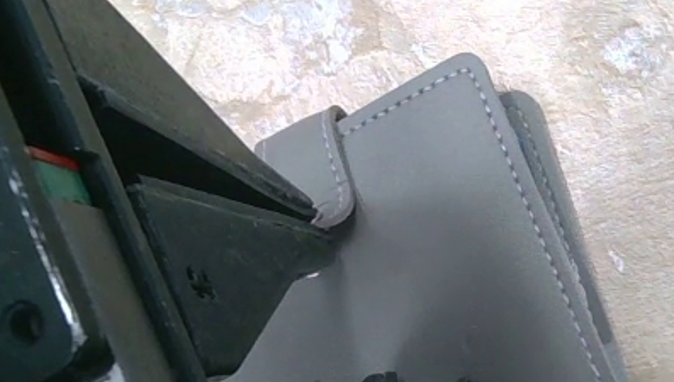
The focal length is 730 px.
Input: Give me the range from the camera to point 552,199.
a. 30.2 cm b. 14.7 cm
Output: b
Input: Depth-wise, point 90,58 or point 501,304: which comes first?
a. point 90,58 b. point 501,304
Output: a
Input: For point 270,182 and point 63,184, which is farther from the camera?
a. point 270,182 b. point 63,184
Output: a
Input: I'm trying to tell which is farther from the camera, point 578,114 or point 38,109.
a. point 38,109 b. point 578,114
Output: b
Input: how far is it point 90,58 to point 270,182
a. 13.6 cm b. 8.4 cm c. 3.2 cm d. 5.2 cm
Output: d
